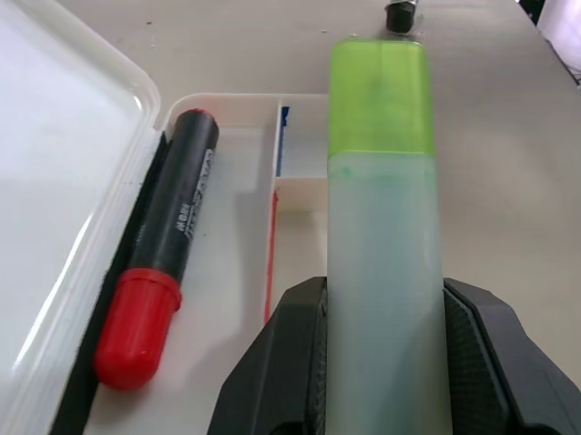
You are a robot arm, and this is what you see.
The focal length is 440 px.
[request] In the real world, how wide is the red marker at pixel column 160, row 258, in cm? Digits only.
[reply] 1.7
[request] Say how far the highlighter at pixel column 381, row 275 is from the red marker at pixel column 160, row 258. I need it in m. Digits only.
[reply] 0.086
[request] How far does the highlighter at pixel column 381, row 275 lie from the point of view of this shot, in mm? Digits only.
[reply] 87
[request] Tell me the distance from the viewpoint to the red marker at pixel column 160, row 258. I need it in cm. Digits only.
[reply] 14.0
